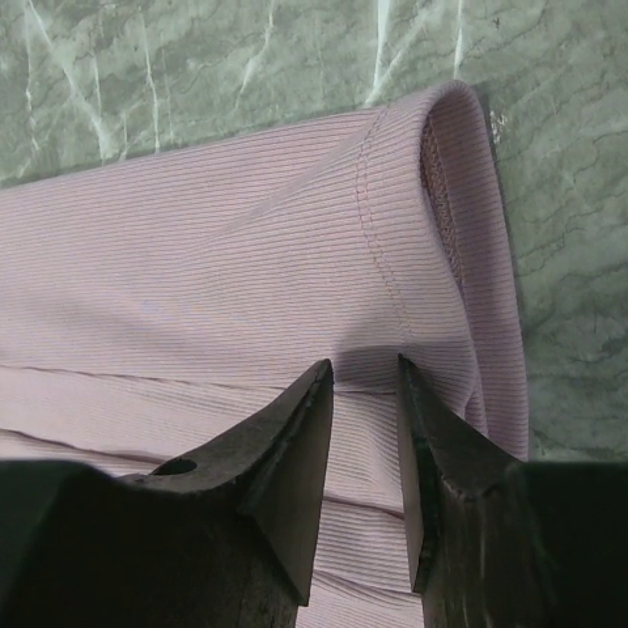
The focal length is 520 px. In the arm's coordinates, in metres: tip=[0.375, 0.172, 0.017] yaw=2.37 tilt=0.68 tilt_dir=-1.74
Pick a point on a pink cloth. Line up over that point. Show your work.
Pink cloth: at (140, 300)
Going straight down, the gripper lands at: (373, 366)
Error right in the picture ≈ -0.090 m
Error up in the picture ≈ 0.010 m
Picture right, in the arm's axes = (cos(yaw), sin(yaw)) = (cos(2.37), sin(2.37)) = (-0.717, 0.697)
Picture up, in the arm's axes = (-sin(yaw), cos(yaw)) = (-0.697, -0.717)
Move = error right * picture right + error up * picture up = -0.090 * (-0.717, 0.697) + 0.010 * (-0.697, -0.717) = (0.058, -0.070) m
Target = tip + move = (0.375, 0.172) + (0.058, -0.070) = (0.433, 0.102) m
Length of the move = sqrt(0.058^2 + (-0.070)^2) = 0.091 m
Lined up to begin with (within 0.02 m)? 0.091 >= 0.02, so no
